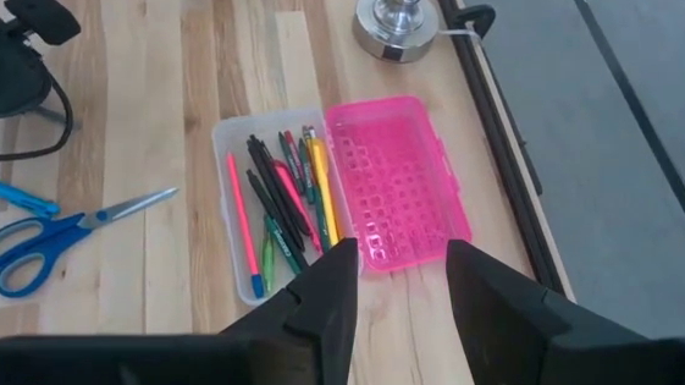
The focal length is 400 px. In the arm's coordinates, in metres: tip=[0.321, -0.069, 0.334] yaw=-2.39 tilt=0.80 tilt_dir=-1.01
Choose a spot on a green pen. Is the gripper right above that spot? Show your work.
Green pen: pixel (271, 220)
Going straight down, the gripper lands at: (313, 334)
Error right in the picture ≈ -0.055 m
Error up in the picture ≈ 0.118 m
Picture right, in the arm's axes = (cos(yaw), sin(yaw)) = (cos(-2.39), sin(-2.39)) = (-0.731, -0.683)
Picture up, in the arm's axes = (-sin(yaw), cos(yaw)) = (0.683, -0.731)
Move = error right × picture right + error up × picture up = -0.055 × (-0.731, -0.683) + 0.118 × (0.683, -0.731) = (0.121, -0.049) m
Goal = tip + move = (0.321, -0.069) + (0.121, -0.049) = (0.442, -0.118) m
Distance to move = √(0.121² + (-0.049)²) = 0.131 m
Lined up (within 0.02 m)? 0.131 ≥ 0.02, so no
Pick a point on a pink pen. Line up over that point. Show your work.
Pink pen: pixel (282, 169)
Going straight down, the gripper lands at: (313, 334)
Error right in the picture ≈ -0.049 m
Error up in the picture ≈ 0.184 m
Picture right, in the arm's axes = (cos(yaw), sin(yaw)) = (cos(-2.39), sin(-2.39)) = (-0.731, -0.683)
Picture up, in the arm's axes = (-sin(yaw), cos(yaw)) = (0.683, -0.731)
Move = error right × picture right + error up × picture up = -0.049 × (-0.731, -0.683) + 0.184 × (0.683, -0.731) = (0.161, -0.101) m
Goal = tip + move = (0.321, -0.069) + (0.161, -0.101) = (0.482, -0.170) m
Distance to move = √(0.161² + (-0.101)²) = 0.190 m
Lined up to begin with (within 0.02 m)? 0.190 ≥ 0.02, so no
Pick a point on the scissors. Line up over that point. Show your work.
Scissors: pixel (65, 231)
Going straight down, the gripper lands at: (313, 334)
Error right in the picture ≈ -0.264 m
Error up in the picture ≈ 0.095 m
Picture right, in the arm's axes = (cos(yaw), sin(yaw)) = (cos(-2.39), sin(-2.39)) = (-0.731, -0.683)
Picture up, in the arm's axes = (-sin(yaw), cos(yaw)) = (0.683, -0.731)
Move = error right × picture right + error up × picture up = -0.264 × (-0.731, -0.683) + 0.095 × (0.683, -0.731) = (0.258, 0.111) m
Goal = tip + move = (0.321, -0.069) + (0.258, 0.111) = (0.579, 0.042) m
Distance to move = √(0.258² + 0.111²) = 0.281 m
Lined up to begin with (within 0.02 m)? 0.281 ≥ 0.02, so no
